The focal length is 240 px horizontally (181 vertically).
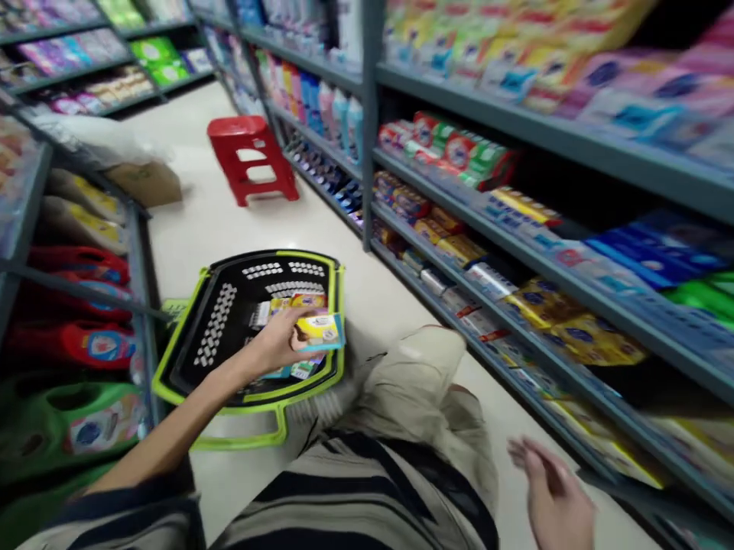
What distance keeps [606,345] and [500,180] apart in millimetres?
432

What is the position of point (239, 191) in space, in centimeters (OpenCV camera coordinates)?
(-70.1, -61.3, 129.8)

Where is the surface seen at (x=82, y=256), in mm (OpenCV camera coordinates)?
(-1036, -90, 847)

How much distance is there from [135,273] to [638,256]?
1401mm

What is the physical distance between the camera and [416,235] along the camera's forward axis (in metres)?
0.717

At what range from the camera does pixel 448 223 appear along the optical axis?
62.9 cm

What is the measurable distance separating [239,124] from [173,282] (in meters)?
1.139

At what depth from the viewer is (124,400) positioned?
0.613 m

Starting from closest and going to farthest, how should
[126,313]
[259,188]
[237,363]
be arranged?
[237,363], [126,313], [259,188]

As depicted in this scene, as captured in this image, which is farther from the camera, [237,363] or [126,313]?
[126,313]

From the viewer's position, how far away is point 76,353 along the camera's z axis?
0.606 meters

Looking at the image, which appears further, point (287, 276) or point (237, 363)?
point (287, 276)

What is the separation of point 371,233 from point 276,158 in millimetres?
788

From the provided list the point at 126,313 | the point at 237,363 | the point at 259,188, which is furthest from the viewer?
the point at 259,188

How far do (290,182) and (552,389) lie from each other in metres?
1.588

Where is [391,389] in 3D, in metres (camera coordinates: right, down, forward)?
(0.048, 0.302, 0.475)

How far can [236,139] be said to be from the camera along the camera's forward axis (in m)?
1.098

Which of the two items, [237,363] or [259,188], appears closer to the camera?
[237,363]

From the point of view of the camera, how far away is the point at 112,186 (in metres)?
1.174

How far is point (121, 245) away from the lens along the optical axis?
95.4 cm

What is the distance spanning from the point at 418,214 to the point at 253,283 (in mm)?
592

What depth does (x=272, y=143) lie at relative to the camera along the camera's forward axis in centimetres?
122.5

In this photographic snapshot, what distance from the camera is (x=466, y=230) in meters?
0.635
